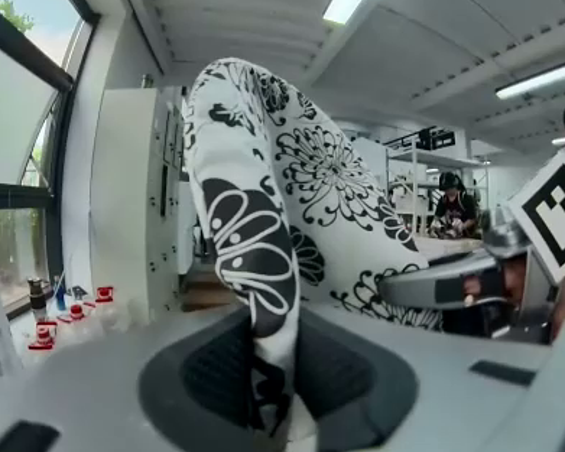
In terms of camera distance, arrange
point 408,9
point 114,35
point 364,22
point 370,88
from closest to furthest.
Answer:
point 114,35, point 408,9, point 364,22, point 370,88

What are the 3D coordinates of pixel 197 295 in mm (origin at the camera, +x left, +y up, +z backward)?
(880, -741, -2179)

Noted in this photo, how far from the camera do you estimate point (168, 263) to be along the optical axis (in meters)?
1.766

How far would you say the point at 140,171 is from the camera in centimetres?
119.9

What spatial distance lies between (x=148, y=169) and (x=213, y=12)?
1.638m

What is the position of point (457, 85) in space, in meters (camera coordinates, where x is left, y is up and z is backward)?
(-2.435, 1.827, -2.158)

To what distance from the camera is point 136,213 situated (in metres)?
1.225

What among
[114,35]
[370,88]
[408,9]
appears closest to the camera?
[114,35]

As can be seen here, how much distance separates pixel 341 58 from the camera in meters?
2.132

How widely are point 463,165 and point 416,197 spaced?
1594mm

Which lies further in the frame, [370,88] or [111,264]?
[370,88]

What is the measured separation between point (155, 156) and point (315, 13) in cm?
190.8

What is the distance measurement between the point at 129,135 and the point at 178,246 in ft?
4.084

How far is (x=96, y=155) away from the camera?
1.111m

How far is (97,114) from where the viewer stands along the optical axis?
1067 millimetres

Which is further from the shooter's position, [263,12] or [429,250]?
[429,250]

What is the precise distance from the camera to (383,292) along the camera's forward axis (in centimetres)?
17.5

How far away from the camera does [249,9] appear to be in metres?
1.390

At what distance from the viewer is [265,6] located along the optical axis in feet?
4.481

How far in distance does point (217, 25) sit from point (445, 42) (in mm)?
2447

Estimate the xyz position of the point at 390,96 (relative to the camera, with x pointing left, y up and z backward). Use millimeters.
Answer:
(-1715, 1973, -2835)

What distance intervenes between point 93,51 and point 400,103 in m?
3.884
